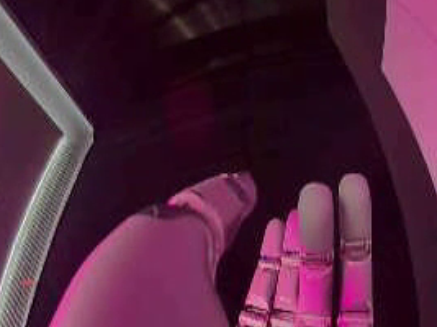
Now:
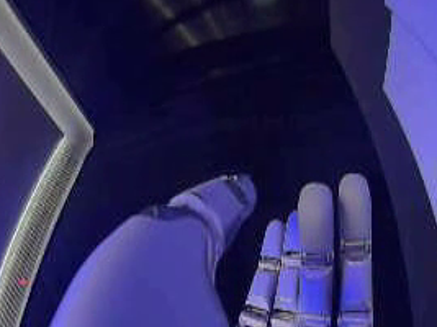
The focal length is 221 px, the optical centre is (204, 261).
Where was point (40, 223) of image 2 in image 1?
[42, 223]
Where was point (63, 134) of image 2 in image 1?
[62, 134]
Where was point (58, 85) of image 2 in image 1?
[56, 86]
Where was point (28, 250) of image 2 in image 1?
[31, 251]
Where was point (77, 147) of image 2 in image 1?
[77, 147]
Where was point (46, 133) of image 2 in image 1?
[46, 133]
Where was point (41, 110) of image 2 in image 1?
[40, 111]
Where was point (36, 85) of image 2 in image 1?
[34, 87]
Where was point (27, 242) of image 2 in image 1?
[29, 243]
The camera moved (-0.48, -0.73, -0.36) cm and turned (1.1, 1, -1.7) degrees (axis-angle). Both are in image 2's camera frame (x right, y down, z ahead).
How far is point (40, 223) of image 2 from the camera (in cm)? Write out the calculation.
Same point in image 1: (42, 223)
Lens distortion: too large to triangulate
Estimated depth ≈ 118.9 cm
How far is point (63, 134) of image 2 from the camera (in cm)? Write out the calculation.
Same point in image 1: (62, 134)
Lens distortion: too large to triangulate
Estimated depth ≈ 132.3 cm
